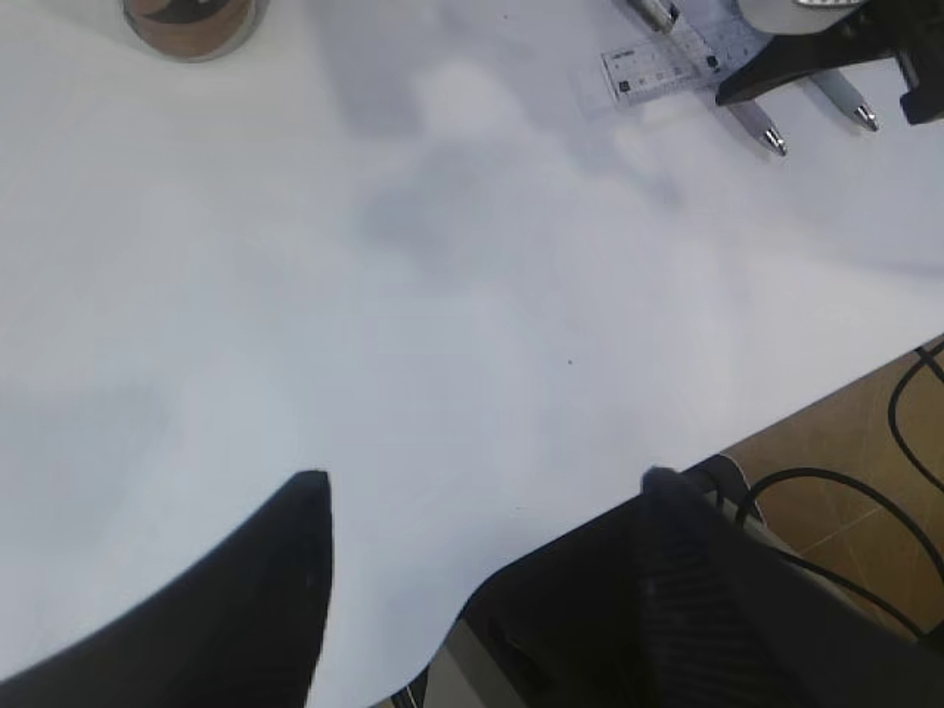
### You're looking through the wrist camera. How would you move to aim straight at the bottle?
11.7 cm left, 8.0 cm up.

### Measured only along the gripper's pointing direction, how far away from the fingertips is the ruler?
About 29.3 cm.

### For the ruler, what's the left/right correction for the gripper?
10.8 cm right.

